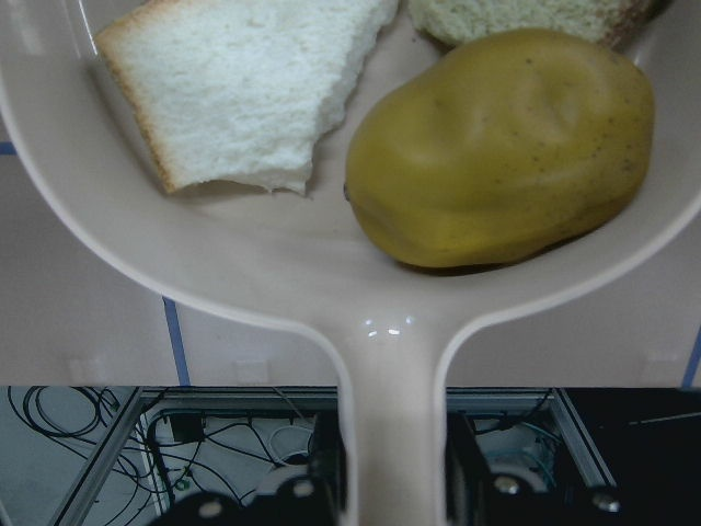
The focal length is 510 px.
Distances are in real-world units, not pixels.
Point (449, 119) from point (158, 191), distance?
114 millimetres

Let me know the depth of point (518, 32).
154 millimetres

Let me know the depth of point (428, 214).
158 millimetres

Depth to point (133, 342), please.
479 millimetres

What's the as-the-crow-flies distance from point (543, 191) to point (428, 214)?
34 millimetres

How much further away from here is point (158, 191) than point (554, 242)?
33 millimetres

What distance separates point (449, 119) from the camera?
153 millimetres

